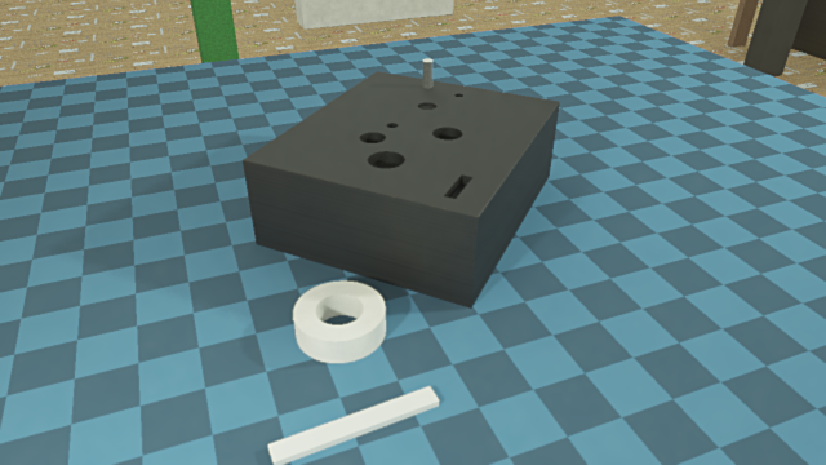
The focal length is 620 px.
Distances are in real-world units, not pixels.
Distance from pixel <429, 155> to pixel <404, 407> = 19.6 cm
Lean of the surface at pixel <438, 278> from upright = 0°
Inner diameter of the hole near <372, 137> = 2.1 cm
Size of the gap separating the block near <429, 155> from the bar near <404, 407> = 8.3 cm
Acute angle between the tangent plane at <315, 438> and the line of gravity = 89°
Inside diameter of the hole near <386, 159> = 2.8 cm
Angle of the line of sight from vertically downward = 56°
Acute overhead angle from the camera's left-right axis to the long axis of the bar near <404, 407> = 25°
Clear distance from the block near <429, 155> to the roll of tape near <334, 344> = 2.9 cm
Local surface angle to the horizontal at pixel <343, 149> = 0°
